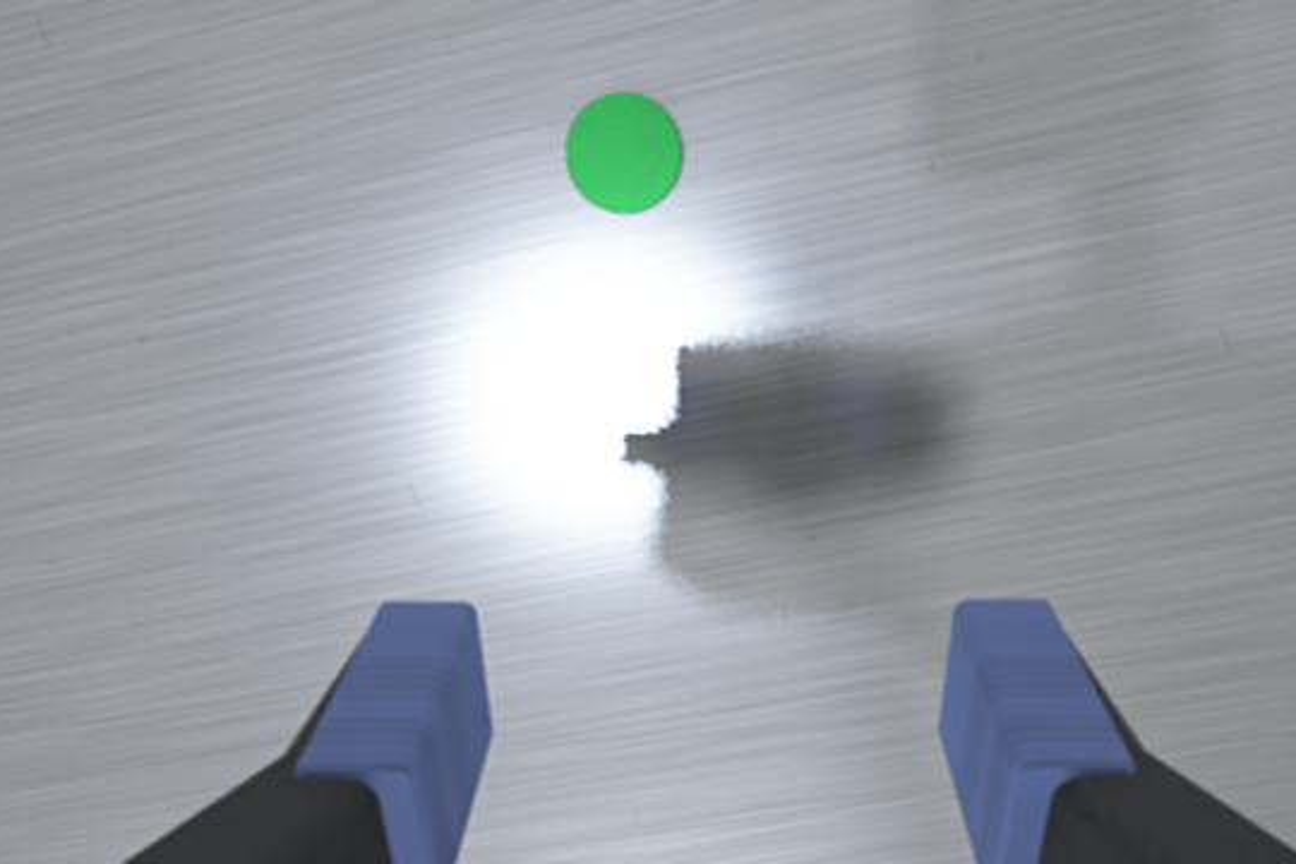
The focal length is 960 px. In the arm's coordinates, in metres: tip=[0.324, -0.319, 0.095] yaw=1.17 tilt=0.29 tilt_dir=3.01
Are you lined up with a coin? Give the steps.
Coin: pixel (622, 152)
Going straight down, the gripper lands at: (754, 464)
Gap right in the image ≈ -0.025 m
Gap up in the image ≈ 0.060 m
Image right, in the arm's axes = (cos(yaw), sin(yaw)) = (cos(1.17), sin(1.17)) = (0.390, 0.921)
Image up, in the arm's axes = (-sin(yaw), cos(yaw)) = (-0.921, 0.390)
Move = gap right · image right + gap up · image up = -0.025 · (0.390, 0.921) + 0.060 · (-0.921, 0.390) = (-0.065, 0.000) m
New position = tip + move = (0.324, -0.319) + (-0.065, 0.000) = (0.259, -0.319) m
Length of the move = √((-0.065)² + 0.000²) = 0.065 m
Lined up (within 0.02 m)? 0.065 ≥ 0.02, so no
